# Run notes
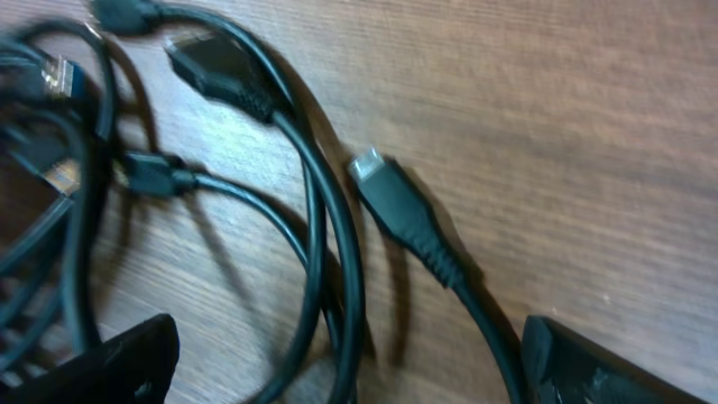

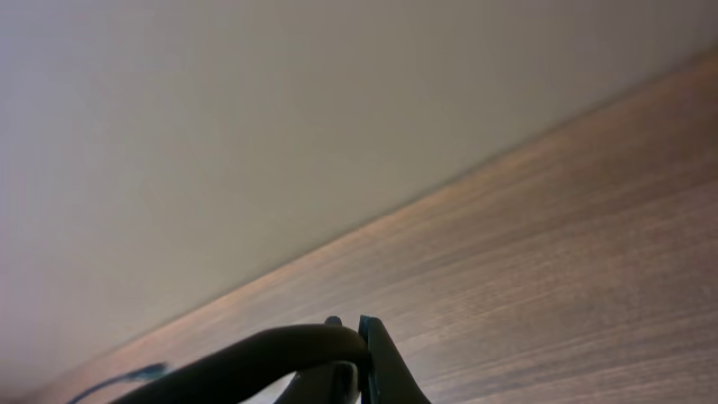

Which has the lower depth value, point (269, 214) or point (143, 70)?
point (143, 70)
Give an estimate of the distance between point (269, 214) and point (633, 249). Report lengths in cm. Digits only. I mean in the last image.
37.6
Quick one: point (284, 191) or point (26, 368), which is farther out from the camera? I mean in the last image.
point (26, 368)
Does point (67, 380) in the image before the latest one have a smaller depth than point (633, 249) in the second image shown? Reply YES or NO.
YES
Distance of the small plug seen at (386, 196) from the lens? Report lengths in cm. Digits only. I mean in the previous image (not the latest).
10.4
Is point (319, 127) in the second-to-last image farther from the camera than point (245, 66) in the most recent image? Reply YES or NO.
NO
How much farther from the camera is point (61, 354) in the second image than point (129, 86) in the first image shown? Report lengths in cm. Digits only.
51.9
